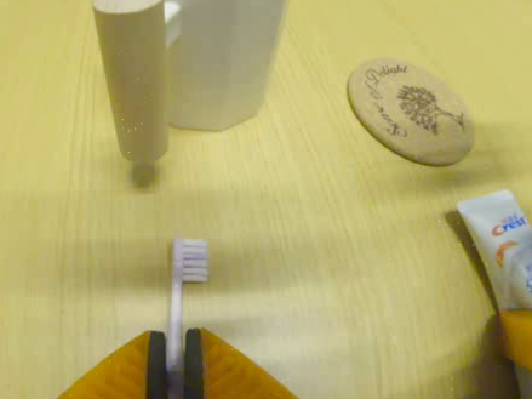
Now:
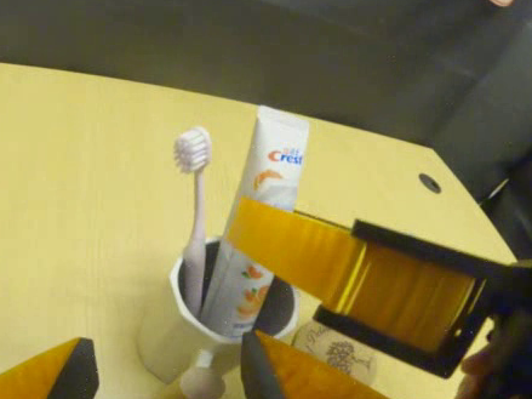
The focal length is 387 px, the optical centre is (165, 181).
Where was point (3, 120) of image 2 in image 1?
out of view
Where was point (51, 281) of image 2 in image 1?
[59, 50]
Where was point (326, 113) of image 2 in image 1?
out of view
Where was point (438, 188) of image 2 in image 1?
out of view
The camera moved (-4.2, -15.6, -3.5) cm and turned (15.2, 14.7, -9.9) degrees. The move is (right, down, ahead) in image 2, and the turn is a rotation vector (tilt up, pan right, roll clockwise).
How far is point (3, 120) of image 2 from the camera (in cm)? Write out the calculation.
Match in image 1: out of view, so can't triangulate
Estimated depth ≈ 46.1 cm
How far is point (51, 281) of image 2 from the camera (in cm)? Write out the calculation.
Match in image 1: (59, 50)
Lens distortion: too large to triangulate
Estimated depth ≈ 30.6 cm
